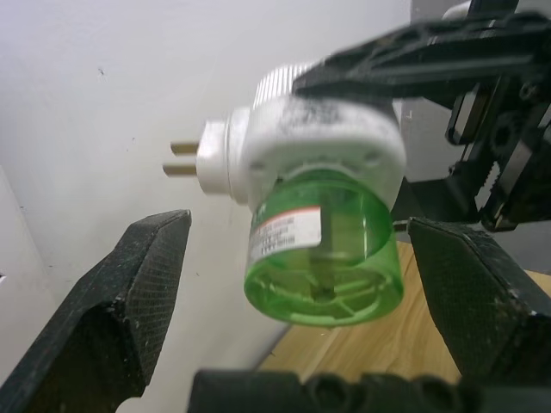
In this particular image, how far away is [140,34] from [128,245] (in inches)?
6.70

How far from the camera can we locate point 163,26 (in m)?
0.209

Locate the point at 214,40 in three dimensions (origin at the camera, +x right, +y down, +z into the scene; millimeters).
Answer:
(-43, -116, 243)

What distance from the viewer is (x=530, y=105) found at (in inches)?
4.06

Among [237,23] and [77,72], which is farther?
[237,23]

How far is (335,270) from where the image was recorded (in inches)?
3.20

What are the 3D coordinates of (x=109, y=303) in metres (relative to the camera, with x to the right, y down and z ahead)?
(-0.029, 0.018, 0.060)

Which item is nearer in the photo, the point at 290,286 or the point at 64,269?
the point at 290,286

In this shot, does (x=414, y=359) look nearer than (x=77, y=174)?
No

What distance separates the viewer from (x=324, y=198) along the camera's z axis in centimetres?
8.6

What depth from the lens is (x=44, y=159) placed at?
164 millimetres

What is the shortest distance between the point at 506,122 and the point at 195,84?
187mm

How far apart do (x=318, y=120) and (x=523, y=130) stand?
0.072m

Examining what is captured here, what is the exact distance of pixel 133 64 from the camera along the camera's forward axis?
197 mm

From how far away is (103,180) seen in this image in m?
0.189

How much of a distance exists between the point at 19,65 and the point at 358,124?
0.157 metres

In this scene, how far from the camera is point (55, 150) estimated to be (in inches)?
6.62
